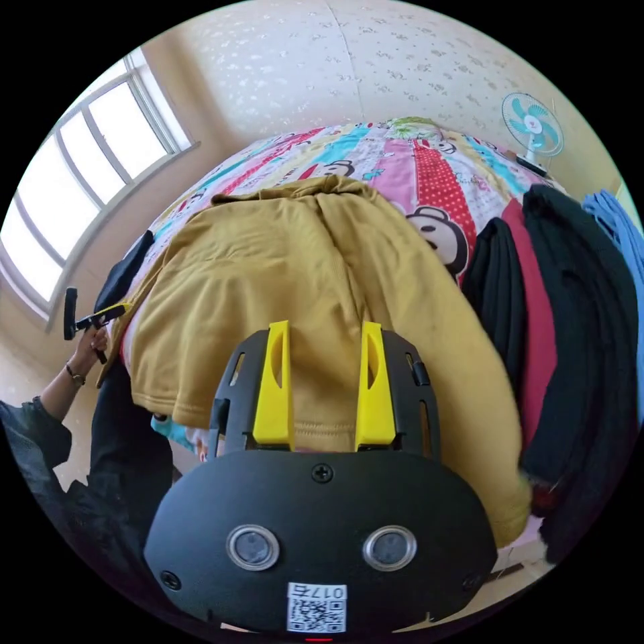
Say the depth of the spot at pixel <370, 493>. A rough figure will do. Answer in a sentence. I'd say 4 cm.
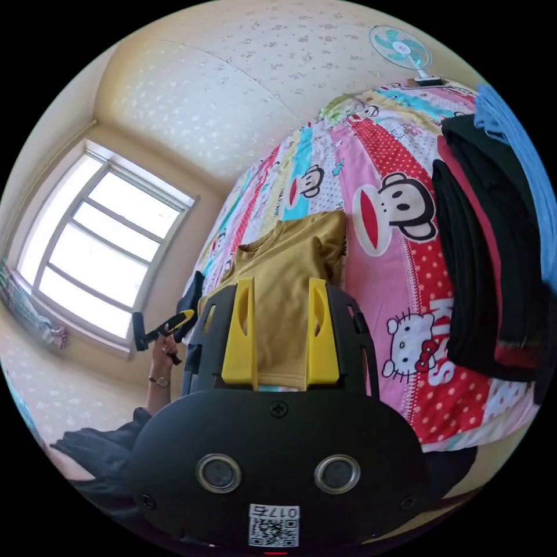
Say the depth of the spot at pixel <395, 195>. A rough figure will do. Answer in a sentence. I'd say 26 cm.
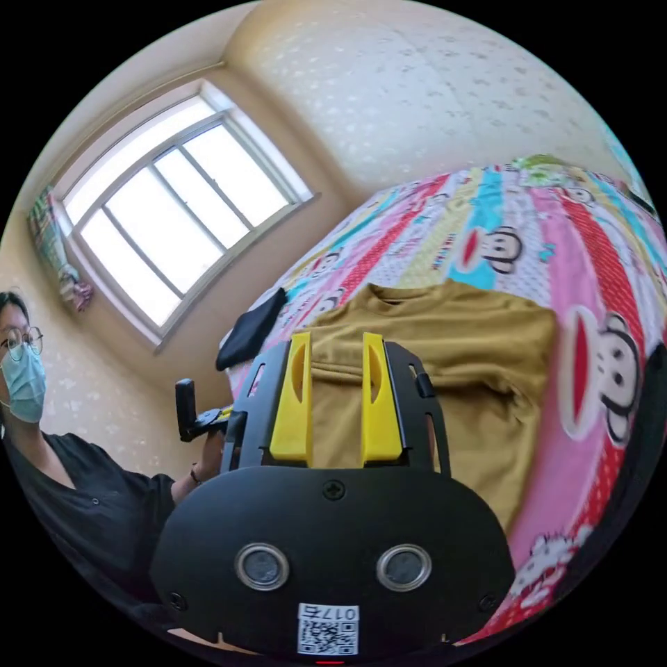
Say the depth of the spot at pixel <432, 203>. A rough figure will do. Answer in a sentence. I'd say 70 cm.
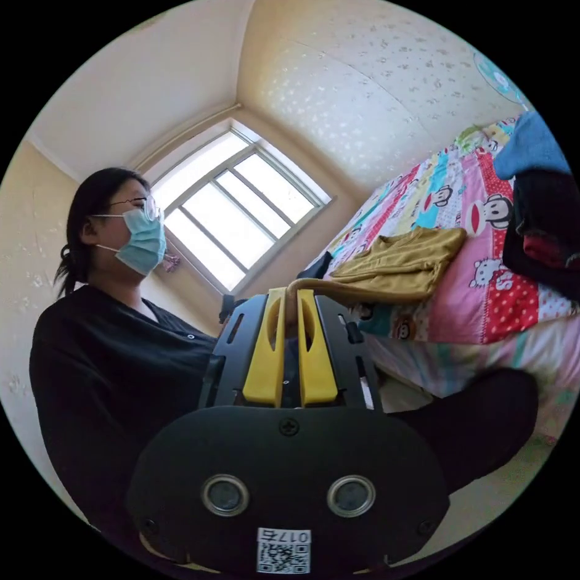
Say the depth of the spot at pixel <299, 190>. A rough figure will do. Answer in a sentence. I'd say 228 cm.
